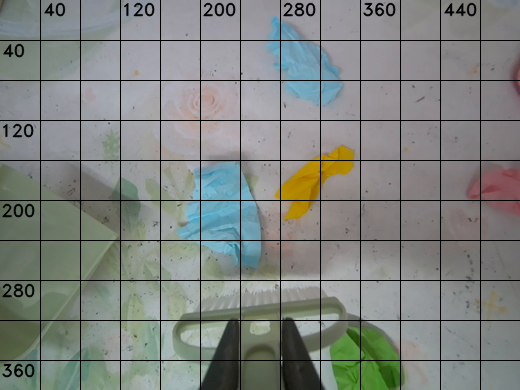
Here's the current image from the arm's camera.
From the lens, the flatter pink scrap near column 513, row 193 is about 18.6 cm away.
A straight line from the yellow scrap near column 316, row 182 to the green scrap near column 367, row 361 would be 14.7 cm long.
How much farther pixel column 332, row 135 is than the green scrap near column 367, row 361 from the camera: 5.4 cm.
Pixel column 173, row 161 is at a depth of 23.5 cm.
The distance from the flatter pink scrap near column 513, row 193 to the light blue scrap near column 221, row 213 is 25.6 cm.
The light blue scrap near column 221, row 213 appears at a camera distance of 21.2 cm.
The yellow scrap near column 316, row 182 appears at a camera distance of 21.3 cm.
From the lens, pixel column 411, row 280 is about 19.7 cm away.
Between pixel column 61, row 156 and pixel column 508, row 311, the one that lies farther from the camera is pixel column 61, row 156.
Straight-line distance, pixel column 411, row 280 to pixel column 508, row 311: 8.3 cm.
